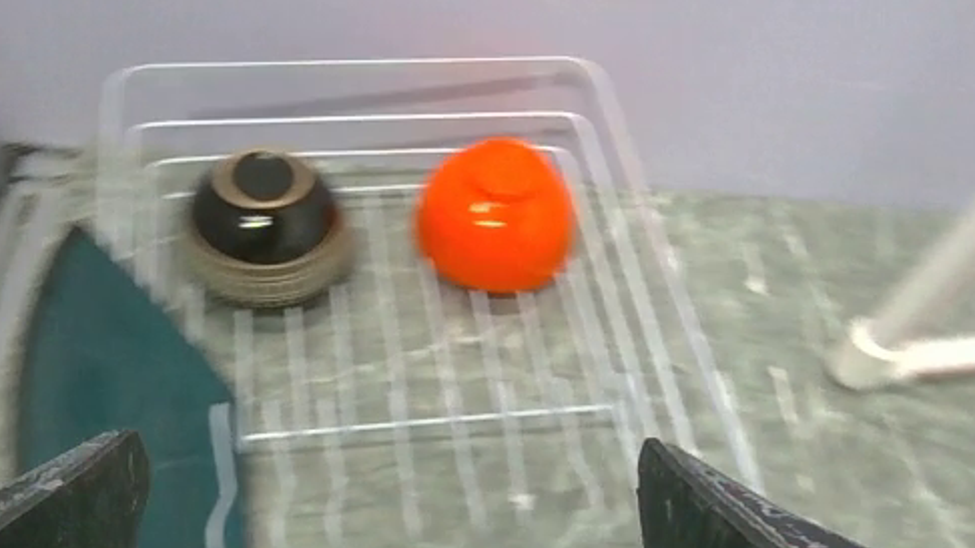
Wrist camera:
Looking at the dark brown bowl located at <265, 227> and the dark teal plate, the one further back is the dark brown bowl.
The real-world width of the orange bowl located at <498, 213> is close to 105 millimetres.
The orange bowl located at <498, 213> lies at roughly 537 millimetres from the camera.
